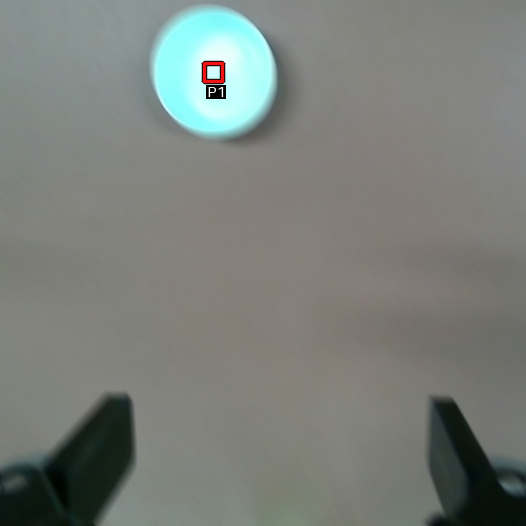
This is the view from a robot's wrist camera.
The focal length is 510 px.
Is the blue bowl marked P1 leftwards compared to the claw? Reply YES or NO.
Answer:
YES
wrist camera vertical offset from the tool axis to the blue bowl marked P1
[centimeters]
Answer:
Up by 18 cm
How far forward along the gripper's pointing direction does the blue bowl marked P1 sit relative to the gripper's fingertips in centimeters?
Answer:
39 cm
